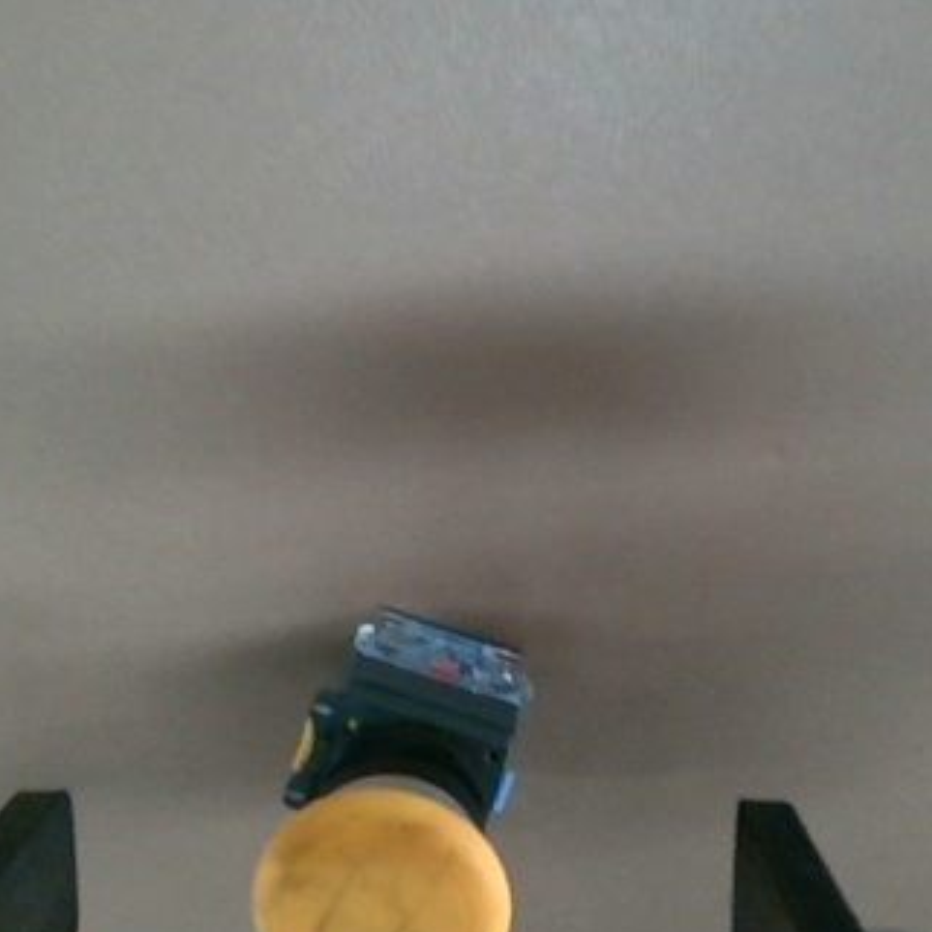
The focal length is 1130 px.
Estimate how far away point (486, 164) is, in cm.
22.0
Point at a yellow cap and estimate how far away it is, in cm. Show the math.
Position in the image: (381, 907)
Edges: (254, 905), (509, 905)
Apparent size = 509 - 254 = 255 px
Real size: about 3.8 cm
Depth = focal length * real size / apparent size = 1130 * 3.8 / 255 = 16.8 cm
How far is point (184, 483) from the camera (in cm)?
23.6
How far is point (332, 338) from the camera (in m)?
0.228
